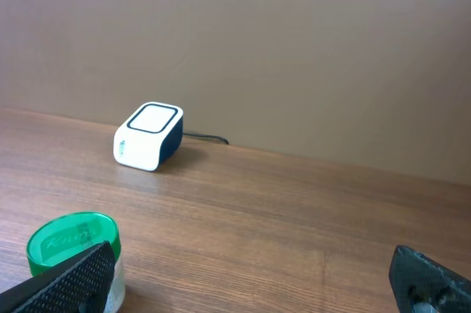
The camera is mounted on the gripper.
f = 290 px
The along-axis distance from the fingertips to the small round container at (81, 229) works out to 116 mm.
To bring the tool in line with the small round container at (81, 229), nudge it left.
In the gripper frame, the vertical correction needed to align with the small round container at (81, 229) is 85 mm down.
